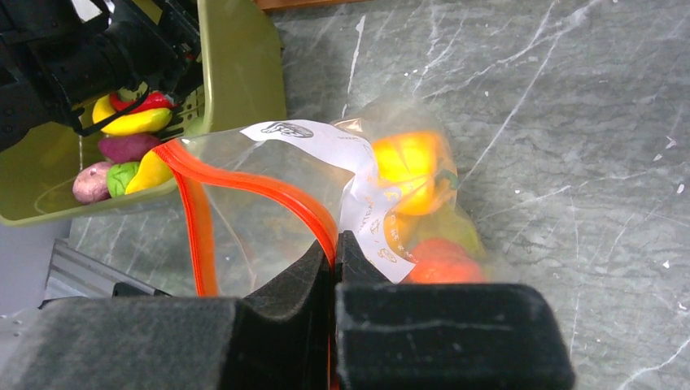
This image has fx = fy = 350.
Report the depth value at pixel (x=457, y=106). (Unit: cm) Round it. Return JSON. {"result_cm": 38}
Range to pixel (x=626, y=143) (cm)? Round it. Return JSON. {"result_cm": 32}
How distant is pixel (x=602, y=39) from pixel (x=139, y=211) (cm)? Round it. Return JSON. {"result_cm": 65}
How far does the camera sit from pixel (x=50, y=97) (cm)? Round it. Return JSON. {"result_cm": 29}
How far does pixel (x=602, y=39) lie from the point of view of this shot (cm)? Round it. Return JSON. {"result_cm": 34}
